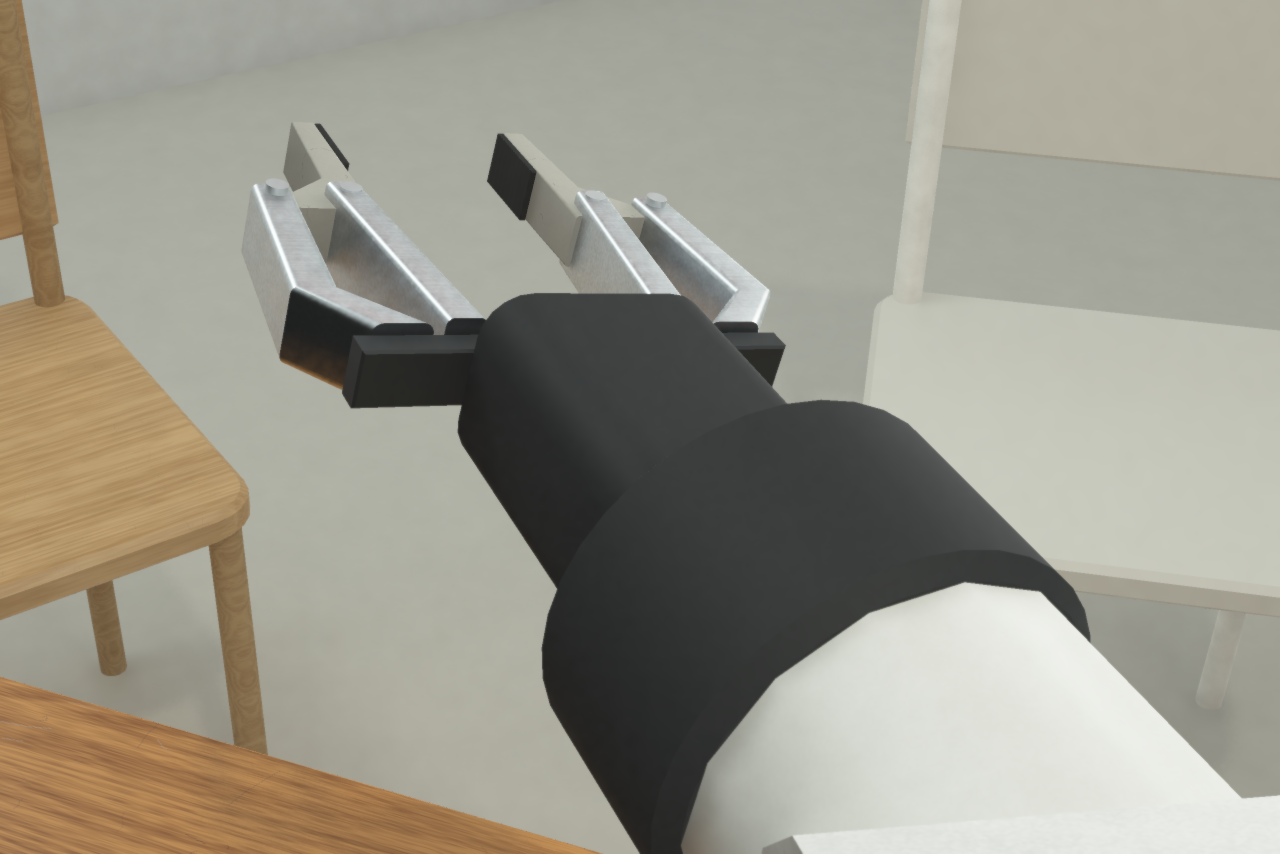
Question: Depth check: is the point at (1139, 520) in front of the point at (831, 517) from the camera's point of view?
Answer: no

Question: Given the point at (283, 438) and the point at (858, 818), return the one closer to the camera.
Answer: point at (858, 818)

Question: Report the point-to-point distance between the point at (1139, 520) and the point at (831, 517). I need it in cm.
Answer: 129

